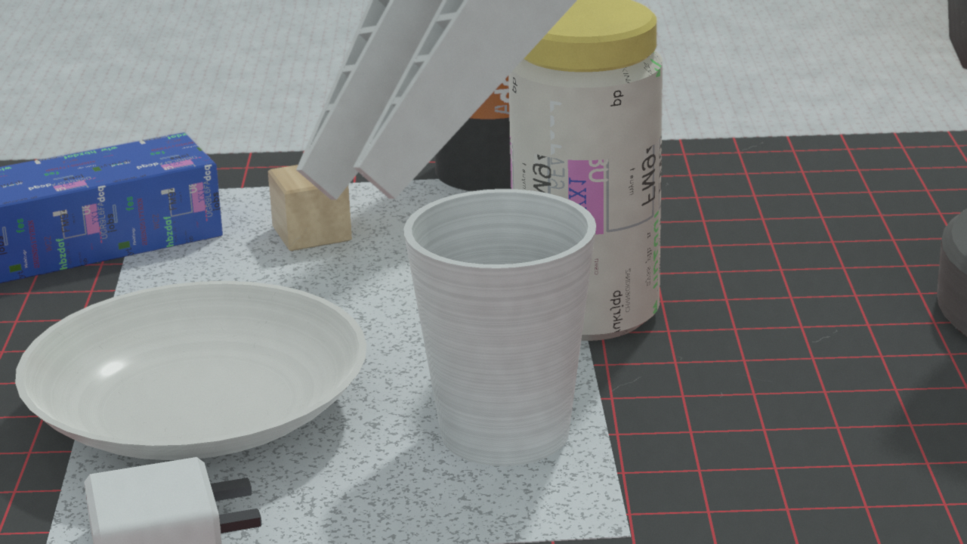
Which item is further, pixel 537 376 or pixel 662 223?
pixel 662 223

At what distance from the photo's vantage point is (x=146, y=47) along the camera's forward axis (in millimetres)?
3982

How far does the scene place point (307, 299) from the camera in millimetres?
819

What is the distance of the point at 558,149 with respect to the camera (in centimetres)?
78.9

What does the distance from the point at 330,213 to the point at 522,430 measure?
22.6 cm

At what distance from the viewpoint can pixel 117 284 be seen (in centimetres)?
89.5

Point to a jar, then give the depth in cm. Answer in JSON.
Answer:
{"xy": [598, 147], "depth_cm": 78.6}

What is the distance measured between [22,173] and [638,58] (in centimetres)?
31.6

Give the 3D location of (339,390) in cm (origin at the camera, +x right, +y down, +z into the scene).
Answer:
(-5.6, 4.6, 74.4)

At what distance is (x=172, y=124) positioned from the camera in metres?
3.58

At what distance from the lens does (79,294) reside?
2.912 feet

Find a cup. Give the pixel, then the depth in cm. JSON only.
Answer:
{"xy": [502, 317], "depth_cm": 70.3}

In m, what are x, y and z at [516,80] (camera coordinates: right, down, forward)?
(0.014, -0.079, 0.793)

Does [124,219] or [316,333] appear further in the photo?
[124,219]

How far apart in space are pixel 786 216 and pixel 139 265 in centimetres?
31.4

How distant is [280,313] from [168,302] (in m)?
0.05

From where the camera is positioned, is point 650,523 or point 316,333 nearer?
point 650,523

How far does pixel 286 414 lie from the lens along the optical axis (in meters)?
0.77

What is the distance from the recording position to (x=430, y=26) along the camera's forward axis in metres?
0.48
